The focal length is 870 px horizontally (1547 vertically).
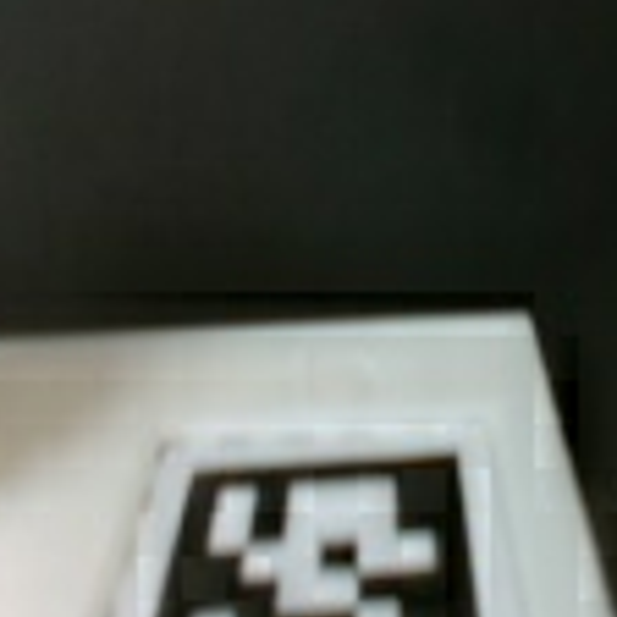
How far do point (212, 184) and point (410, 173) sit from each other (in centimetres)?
2.0

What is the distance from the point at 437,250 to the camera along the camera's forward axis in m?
0.089

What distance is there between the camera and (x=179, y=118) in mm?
90

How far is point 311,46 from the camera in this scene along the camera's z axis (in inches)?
3.43

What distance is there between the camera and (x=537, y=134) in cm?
8.6

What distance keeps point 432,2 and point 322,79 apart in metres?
0.012

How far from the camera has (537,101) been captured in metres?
0.085

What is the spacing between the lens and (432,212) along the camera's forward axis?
0.088m

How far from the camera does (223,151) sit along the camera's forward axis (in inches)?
3.54

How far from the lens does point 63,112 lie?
0.091 m

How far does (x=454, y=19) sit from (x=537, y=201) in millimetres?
13

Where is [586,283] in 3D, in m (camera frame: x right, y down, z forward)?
(0.029, -0.001, 0.088)

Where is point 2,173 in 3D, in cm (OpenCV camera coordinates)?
(-3.1, -0.8, 9.3)

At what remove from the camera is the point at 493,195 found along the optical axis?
0.087 meters

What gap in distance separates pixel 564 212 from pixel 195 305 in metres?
0.039

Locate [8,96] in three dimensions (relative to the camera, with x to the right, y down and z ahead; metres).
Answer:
(-0.030, -0.012, 0.092)
